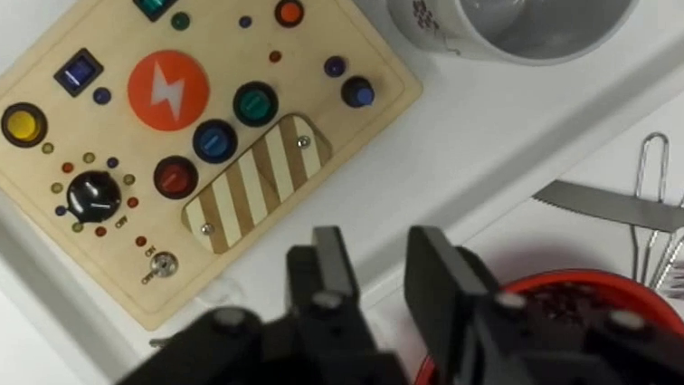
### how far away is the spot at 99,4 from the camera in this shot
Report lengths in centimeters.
The depth is 30.8 centimeters.

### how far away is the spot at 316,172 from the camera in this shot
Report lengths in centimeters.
Roughly 34.7 centimeters.

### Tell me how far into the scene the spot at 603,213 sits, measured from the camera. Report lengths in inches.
Maybe 16.2 inches.

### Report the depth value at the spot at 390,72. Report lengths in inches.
Roughly 13.6 inches from the viewpoint.

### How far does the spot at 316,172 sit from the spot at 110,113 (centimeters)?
About 10.9 centimeters.

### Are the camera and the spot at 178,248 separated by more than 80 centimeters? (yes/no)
no

